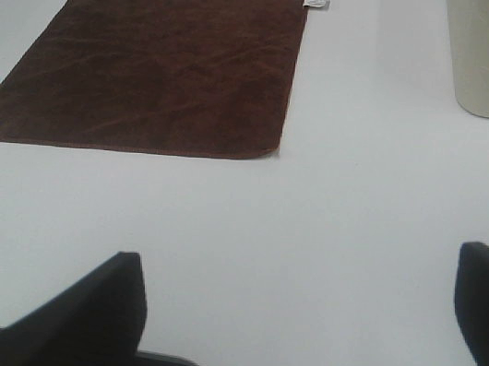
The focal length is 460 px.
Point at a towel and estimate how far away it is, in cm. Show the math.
Location: (157, 57)
Edges: (19, 60), (295, 67)
Size in pixels = sqrt((295 - 19)^2 + (67 - 60)^2) = 276 px
True size: about 32.8 cm
Distance from the camera = focal length * true size / size in pixels = 460 * 32.8 / 276 = 54.7 cm
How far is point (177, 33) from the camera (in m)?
0.578
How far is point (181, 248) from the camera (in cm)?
39.4
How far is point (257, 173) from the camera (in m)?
0.442
